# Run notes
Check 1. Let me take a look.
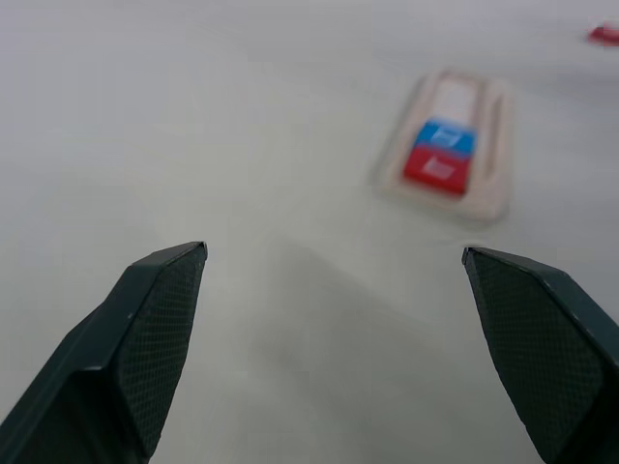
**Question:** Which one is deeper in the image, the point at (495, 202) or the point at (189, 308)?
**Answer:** point at (495, 202)

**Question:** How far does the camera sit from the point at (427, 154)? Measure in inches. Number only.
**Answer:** 8.1

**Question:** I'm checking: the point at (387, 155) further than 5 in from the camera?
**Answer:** yes

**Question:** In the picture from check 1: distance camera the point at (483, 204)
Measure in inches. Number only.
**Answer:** 7.5

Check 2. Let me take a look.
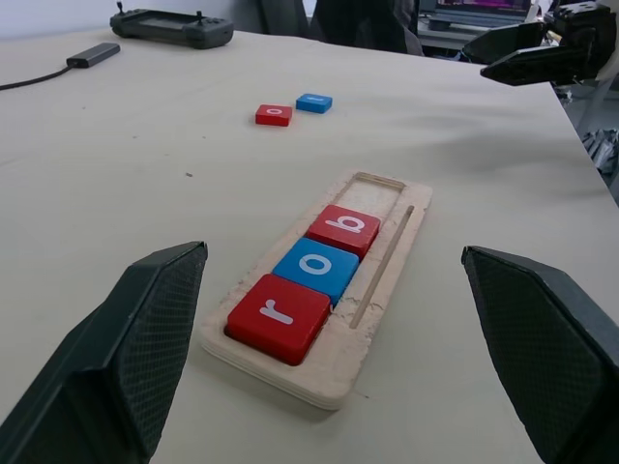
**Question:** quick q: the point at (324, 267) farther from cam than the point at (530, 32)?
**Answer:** no

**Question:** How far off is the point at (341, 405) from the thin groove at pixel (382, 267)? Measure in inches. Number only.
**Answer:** 2.7

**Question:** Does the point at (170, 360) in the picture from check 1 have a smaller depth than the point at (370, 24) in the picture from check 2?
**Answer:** yes

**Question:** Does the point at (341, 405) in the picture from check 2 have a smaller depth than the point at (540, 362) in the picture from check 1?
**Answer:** no

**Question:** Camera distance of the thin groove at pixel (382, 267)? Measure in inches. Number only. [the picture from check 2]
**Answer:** 6.7

